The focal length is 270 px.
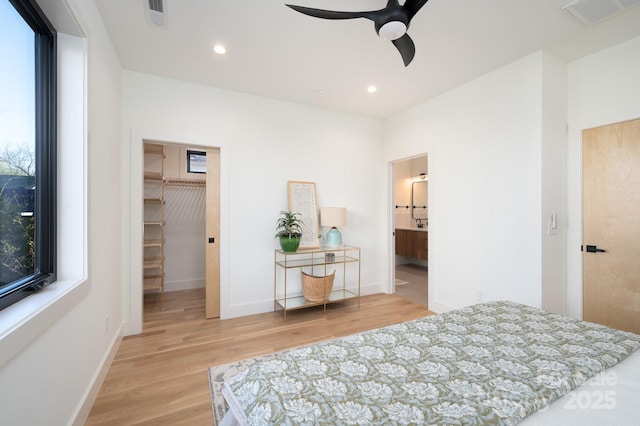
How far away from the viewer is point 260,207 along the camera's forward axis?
3.54 m

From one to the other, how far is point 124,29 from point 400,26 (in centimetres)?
222

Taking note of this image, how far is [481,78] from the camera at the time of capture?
3057mm

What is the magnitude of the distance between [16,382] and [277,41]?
8.81ft

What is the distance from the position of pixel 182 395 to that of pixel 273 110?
316cm

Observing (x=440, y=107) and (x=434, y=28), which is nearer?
(x=434, y=28)

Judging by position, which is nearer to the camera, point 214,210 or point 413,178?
point 214,210

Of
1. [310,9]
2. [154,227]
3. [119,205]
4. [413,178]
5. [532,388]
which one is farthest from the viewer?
[413,178]

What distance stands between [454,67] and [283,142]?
215 cm

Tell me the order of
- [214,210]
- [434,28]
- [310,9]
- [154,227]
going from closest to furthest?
1. [310,9]
2. [434,28]
3. [214,210]
4. [154,227]

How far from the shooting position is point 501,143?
2883 mm

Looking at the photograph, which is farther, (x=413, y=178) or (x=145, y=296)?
(x=413, y=178)

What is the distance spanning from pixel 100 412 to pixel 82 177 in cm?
149

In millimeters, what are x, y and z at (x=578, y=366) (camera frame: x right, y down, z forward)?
(1061, 630, 1128)

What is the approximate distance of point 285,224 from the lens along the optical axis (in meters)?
3.49

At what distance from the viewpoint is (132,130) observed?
293cm

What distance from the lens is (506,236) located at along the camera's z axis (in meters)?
2.84

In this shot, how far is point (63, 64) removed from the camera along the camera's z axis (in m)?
1.67

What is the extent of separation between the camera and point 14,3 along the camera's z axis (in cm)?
131

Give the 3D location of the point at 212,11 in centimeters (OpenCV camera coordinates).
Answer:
(-81, -153, 208)

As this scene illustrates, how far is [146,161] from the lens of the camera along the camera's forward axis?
4020 millimetres

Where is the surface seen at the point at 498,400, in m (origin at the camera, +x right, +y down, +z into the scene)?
(0.60, 0.63, 0.93)

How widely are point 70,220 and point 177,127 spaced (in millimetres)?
1798
